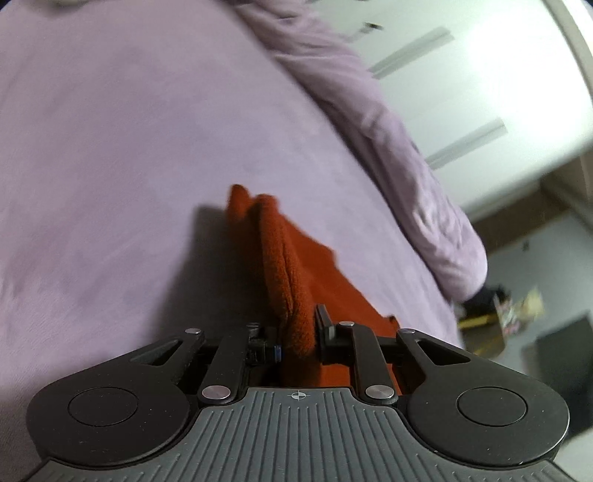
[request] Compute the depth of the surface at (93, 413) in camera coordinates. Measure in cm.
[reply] around 4.3 cm
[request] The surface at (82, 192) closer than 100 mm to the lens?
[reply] no
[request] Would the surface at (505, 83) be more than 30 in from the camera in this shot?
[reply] yes
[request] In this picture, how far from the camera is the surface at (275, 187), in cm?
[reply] around 34.8 cm
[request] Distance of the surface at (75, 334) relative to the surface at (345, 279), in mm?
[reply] around 312 mm
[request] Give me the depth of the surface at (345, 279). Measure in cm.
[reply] around 36.1 cm
